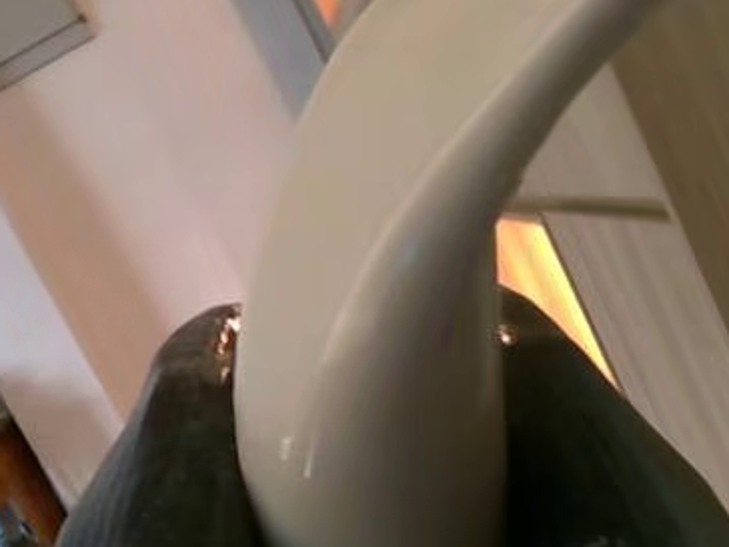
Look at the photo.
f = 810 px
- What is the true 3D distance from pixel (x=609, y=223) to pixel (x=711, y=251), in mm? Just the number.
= 190
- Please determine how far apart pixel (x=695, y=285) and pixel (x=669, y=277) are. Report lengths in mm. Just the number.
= 49
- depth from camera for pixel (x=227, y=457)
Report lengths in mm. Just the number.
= 66
